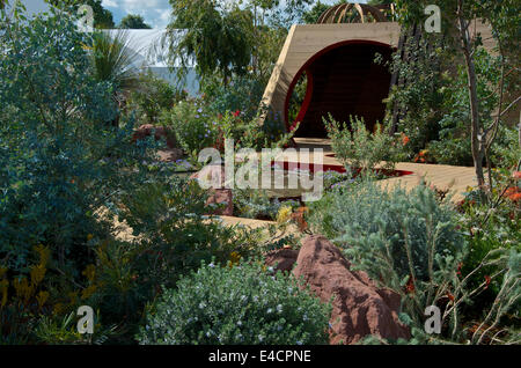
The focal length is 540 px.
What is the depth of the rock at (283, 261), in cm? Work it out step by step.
Endpoints: (264, 259), (296, 259)
Physical span ≈ 21.0 cm
Span in pixels = 296 − 264 = 32 px
Distance = focal length × physical span / span in pixels = 540 × 21.0 / 32 = 354.4 cm
